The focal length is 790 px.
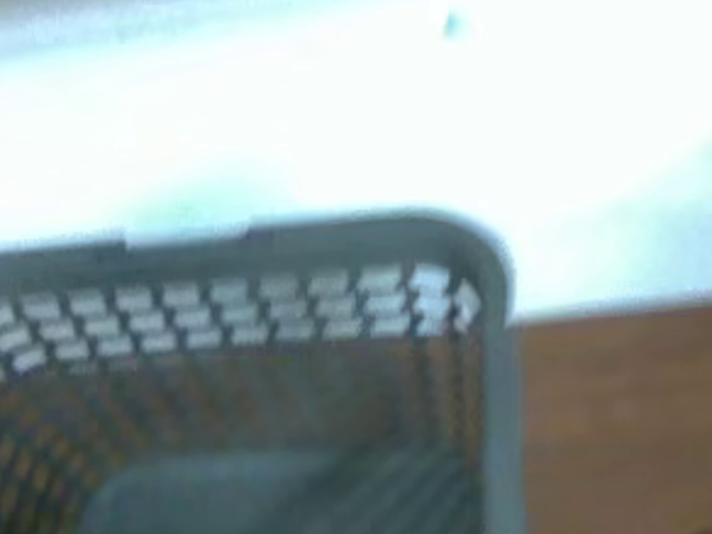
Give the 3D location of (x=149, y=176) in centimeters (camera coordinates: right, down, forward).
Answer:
(-17.1, -7.4, 69.6)

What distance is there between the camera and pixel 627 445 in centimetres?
67.7

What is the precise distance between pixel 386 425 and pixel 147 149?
306mm

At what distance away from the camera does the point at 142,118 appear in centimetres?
65.6

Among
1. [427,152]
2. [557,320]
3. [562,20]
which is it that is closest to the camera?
[562,20]

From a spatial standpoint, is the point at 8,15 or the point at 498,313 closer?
the point at 498,313

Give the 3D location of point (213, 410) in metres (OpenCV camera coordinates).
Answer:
(-0.121, 0.125, 0.691)

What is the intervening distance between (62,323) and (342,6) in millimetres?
310

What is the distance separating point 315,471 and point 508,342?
1.057ft

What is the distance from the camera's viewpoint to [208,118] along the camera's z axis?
652 millimetres

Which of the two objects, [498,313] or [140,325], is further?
[140,325]

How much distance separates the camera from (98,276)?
0.57 meters

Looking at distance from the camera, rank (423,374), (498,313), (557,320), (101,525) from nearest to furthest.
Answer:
(498,313) → (423,374) → (101,525) → (557,320)

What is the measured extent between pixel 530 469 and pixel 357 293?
254 millimetres

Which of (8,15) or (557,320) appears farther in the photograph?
(557,320)

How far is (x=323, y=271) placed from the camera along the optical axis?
0.54 meters

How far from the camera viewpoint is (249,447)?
0.72 meters

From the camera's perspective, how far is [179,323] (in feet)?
2.02

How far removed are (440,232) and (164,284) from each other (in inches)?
7.64

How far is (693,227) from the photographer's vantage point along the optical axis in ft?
2.33

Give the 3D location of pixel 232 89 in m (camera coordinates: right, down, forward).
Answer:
(-0.092, -0.135, 0.630)

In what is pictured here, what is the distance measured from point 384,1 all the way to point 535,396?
0.38 meters

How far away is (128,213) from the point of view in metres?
0.73
